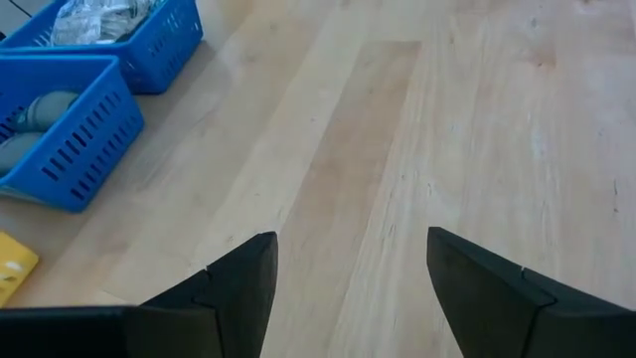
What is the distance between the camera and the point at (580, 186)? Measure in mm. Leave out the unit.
166
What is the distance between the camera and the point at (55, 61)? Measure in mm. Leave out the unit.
240
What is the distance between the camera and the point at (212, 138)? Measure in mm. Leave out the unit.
243
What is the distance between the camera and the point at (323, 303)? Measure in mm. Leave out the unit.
159
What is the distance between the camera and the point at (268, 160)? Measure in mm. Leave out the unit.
219
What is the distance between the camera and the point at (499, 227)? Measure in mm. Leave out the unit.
163
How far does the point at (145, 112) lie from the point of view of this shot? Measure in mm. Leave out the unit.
278
